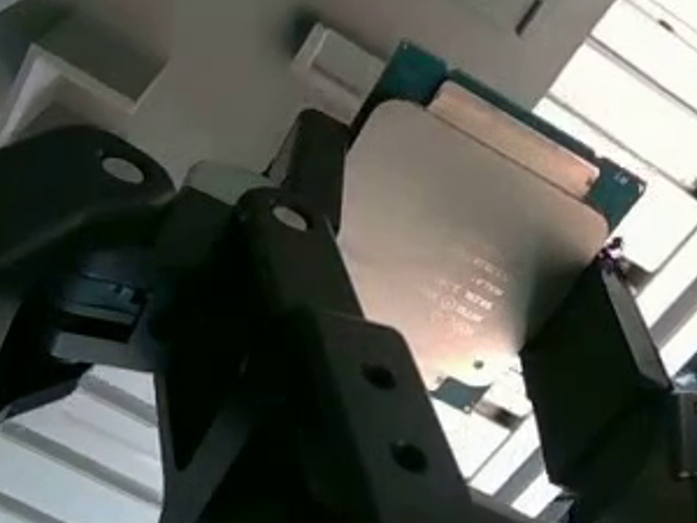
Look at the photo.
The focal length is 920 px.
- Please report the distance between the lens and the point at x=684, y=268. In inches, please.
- 13.0in
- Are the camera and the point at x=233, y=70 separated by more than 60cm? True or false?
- False
